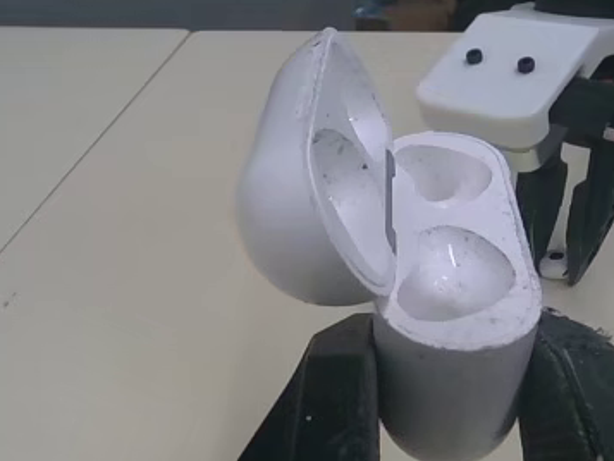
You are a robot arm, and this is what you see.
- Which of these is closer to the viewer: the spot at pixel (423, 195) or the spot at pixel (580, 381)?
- The spot at pixel (580, 381)
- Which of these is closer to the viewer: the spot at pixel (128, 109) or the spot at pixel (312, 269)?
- The spot at pixel (312, 269)
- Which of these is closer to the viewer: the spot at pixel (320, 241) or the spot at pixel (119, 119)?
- The spot at pixel (320, 241)
